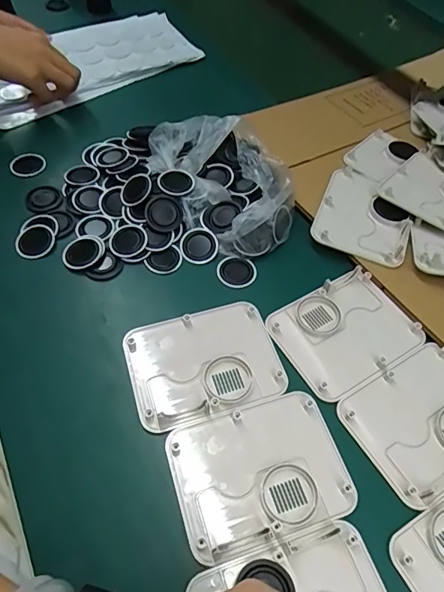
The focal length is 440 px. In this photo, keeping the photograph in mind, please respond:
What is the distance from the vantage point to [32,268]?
43.5 cm

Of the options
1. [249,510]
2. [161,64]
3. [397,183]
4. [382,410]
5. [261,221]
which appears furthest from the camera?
[161,64]

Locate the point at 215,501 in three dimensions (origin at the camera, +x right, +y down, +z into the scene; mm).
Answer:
(-5, 149, 316)

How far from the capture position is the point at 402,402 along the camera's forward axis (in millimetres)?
366

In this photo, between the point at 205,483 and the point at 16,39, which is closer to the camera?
the point at 205,483

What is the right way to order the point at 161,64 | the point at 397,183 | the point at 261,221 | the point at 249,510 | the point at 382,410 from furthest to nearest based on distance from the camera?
the point at 161,64
the point at 397,183
the point at 261,221
the point at 382,410
the point at 249,510

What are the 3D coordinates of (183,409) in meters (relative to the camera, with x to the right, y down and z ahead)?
(-0.031, 0.093, 0.355)

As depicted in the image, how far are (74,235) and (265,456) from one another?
0.288 meters

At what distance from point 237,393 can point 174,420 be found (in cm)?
5.6

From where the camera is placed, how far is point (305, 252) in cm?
44.8

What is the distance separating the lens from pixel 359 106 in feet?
1.988

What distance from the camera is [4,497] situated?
1.406 feet

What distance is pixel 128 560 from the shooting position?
0.306m

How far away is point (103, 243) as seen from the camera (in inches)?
17.62

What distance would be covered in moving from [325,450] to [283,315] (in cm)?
12.6

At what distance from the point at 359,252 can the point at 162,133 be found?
0.831ft

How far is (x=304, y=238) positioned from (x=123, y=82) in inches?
14.72

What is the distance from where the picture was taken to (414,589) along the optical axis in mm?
290

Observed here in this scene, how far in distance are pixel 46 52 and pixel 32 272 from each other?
0.271m

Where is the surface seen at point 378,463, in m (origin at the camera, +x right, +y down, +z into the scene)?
(0.121, 0.129, 0.336)

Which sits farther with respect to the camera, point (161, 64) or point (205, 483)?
point (161, 64)

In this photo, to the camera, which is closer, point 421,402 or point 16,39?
point 421,402

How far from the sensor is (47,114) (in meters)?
0.577
